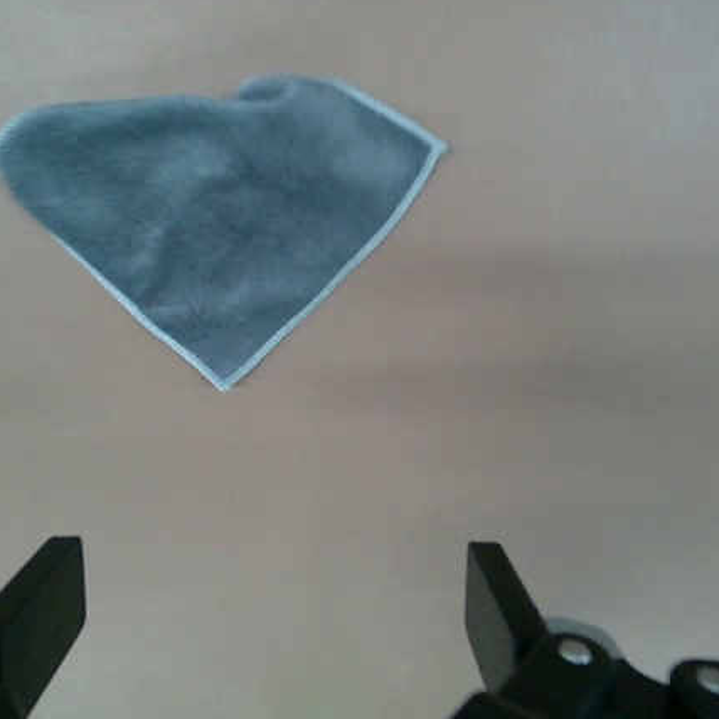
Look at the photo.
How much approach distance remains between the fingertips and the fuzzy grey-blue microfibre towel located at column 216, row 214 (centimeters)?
Approximately 30.1 centimeters.
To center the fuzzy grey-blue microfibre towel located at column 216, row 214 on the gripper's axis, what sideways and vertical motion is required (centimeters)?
Left: 6.1 centimeters and up: 9.7 centimeters.
